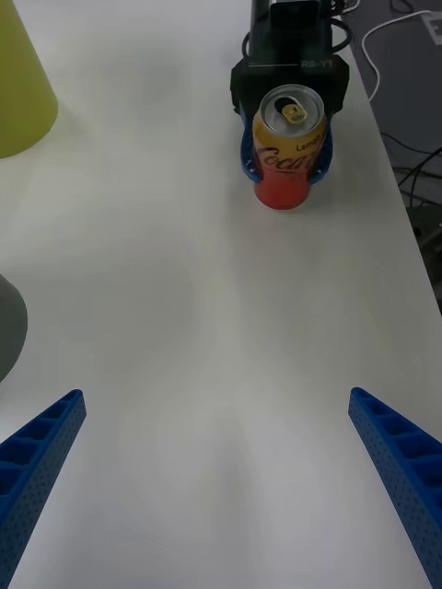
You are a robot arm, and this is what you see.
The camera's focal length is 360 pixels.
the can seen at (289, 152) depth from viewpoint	29.6 cm
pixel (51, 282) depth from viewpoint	39.8 cm
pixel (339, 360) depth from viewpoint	33.6 cm
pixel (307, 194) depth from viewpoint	38.0 cm
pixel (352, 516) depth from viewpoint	29.0 cm
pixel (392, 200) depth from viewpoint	39.5 cm
